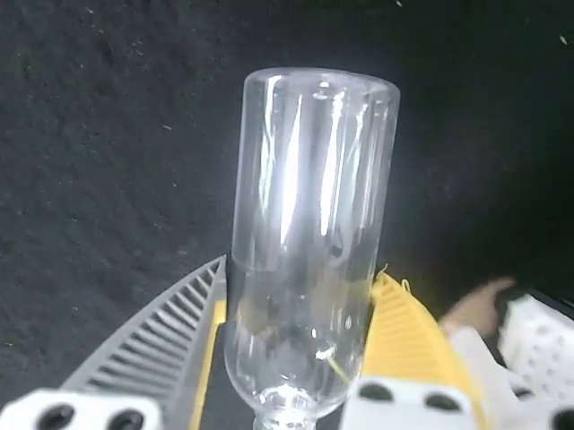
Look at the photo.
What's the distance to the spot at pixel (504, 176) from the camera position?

169 millimetres from the camera.

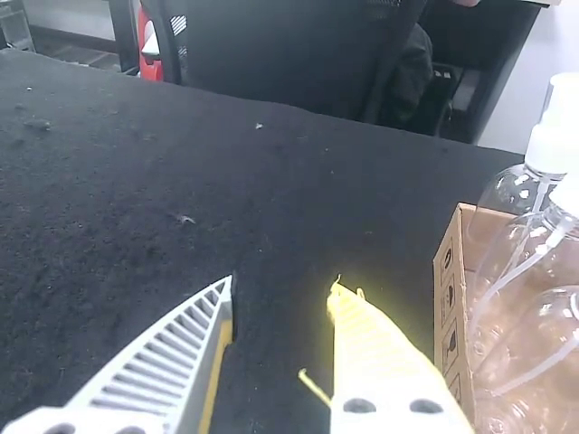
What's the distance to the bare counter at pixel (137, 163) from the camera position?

361 millimetres from the camera.

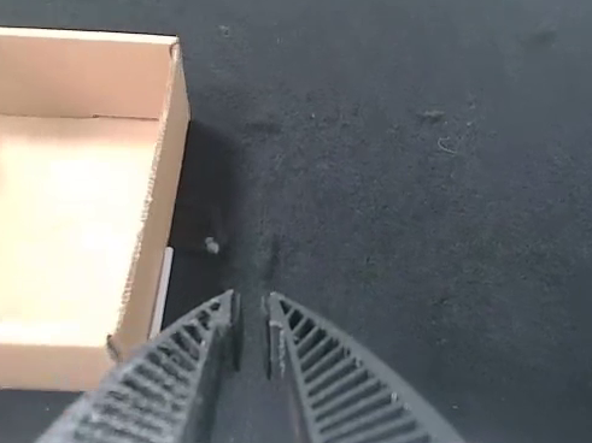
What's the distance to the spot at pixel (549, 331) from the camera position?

259 millimetres from the camera.

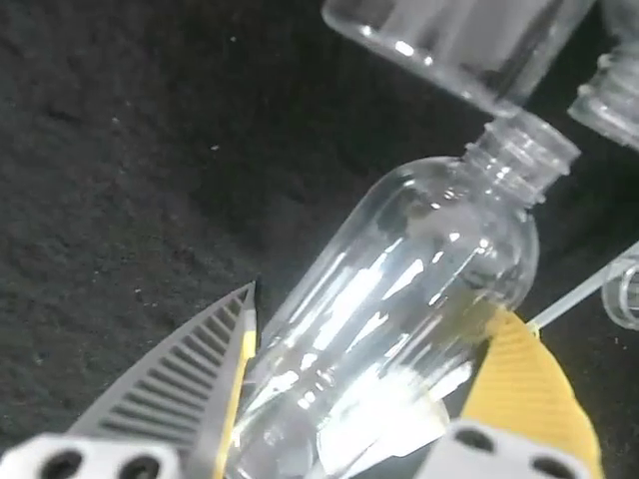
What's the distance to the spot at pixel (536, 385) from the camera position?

94 millimetres from the camera.

